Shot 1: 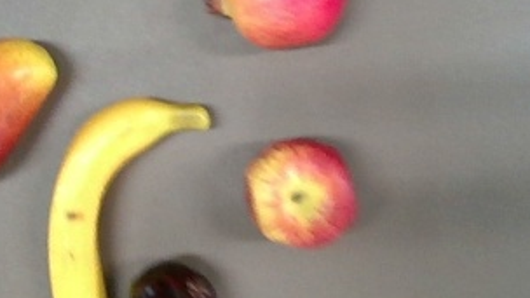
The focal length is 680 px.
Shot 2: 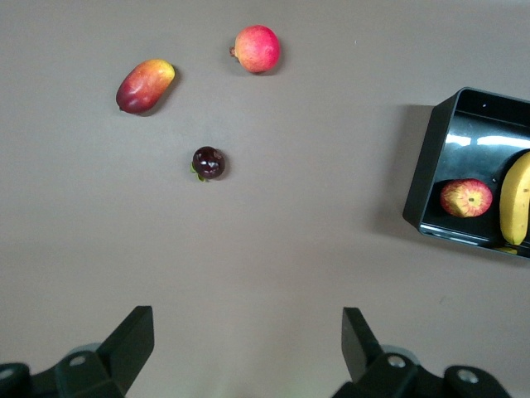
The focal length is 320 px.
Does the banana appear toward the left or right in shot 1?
Left.
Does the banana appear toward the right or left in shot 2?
Right.
